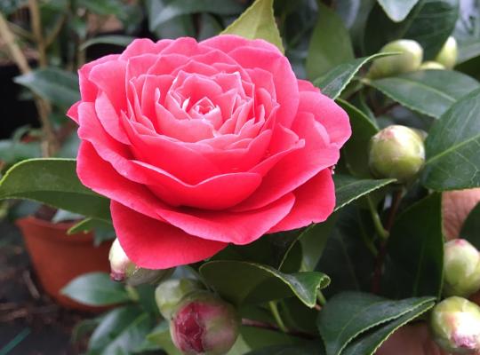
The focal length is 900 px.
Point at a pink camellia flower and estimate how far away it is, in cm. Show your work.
Pixel: (204, 145)
Opposite edges: (79, 134), (338, 155)
Apparent size = √((338 − 79)² + (155 − 134)²) = 260 px
Real size ≈ 9.2 cm
Distance = focal length × real size ÷ apparent size = 900 × 9.2 ÷ 260 = 31.8 cm
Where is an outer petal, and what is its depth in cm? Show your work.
Pixel: (229, 222)
Opposite edges: (164, 218), (290, 209)
Apparent size = √((290 − 164)² + (218 − 209)²) = 126 px
Real size ≈ 4.4 cm
Distance = focal length × real size ÷ apparent size = 900 × 4.4 ÷ 126 = 31.4 cm
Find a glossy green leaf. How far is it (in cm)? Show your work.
Pixel: (260, 282)
Opposite edges: (202, 275), (324, 287)
Apparent size = √((324 − 202)² + (287 − 275)²) = 123 px
Real size ≈ 4.8 cm
Distance = focal length × real size ÷ apparent size = 900 × 4.8 ÷ 123 = 35.1 cm
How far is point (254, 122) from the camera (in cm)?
32.3
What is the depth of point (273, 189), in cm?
32.0
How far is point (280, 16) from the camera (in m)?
0.485
